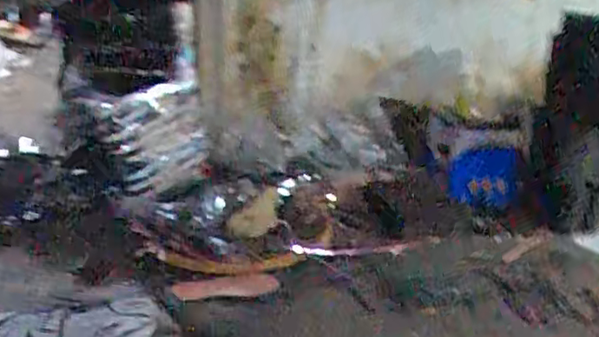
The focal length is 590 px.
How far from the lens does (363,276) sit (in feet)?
4.721

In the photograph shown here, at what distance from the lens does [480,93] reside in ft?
6.719

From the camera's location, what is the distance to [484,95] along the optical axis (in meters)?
2.060

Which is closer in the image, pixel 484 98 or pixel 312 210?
pixel 312 210

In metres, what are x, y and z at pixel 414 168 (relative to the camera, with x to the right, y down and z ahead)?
(0.328, -0.001, 1.687)

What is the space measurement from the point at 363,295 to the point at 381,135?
45.1 cm

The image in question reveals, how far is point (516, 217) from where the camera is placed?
5.059ft

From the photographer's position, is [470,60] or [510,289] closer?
[510,289]

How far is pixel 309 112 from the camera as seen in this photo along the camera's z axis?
1.559m

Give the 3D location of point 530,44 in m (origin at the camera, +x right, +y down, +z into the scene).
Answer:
(0.950, -0.508, 2.431)

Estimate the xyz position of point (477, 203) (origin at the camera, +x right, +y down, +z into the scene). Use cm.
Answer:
(46.7, 9.3, 155.9)

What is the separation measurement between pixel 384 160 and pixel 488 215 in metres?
0.333

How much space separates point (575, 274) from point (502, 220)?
24.6 cm

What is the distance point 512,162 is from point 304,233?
0.574 m

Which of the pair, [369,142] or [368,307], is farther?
[369,142]

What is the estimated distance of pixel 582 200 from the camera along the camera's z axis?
5.139 ft

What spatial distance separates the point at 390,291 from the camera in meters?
1.426

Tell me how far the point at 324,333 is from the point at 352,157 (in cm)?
57.7

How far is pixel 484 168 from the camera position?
60.75 inches

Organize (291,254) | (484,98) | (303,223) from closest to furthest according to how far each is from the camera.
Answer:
1. (291,254)
2. (303,223)
3. (484,98)

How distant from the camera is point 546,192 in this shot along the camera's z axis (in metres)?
1.517

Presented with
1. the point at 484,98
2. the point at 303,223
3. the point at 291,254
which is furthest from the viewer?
the point at 484,98

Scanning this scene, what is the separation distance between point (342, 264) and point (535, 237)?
1.656 feet
